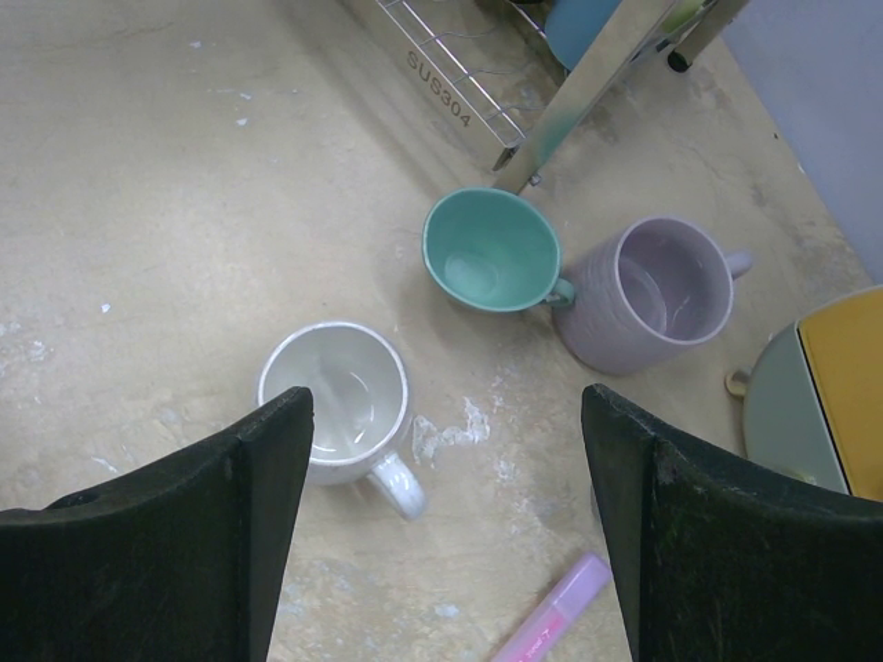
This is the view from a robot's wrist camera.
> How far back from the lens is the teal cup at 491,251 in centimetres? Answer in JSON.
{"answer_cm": 41}
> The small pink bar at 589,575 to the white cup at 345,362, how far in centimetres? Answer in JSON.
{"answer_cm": 22}
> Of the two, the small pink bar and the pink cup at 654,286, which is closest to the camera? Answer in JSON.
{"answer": "small pink bar"}
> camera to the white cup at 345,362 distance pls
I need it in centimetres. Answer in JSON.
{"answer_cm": 34}
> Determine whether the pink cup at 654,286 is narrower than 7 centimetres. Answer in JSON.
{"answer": false}
